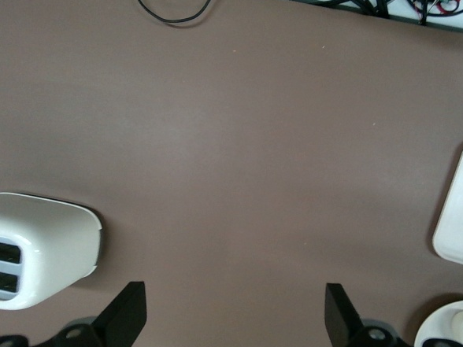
The Euclidean distance from the gripper fingertips to the white toaster seen at (x=43, y=256) is 381 millimeters.
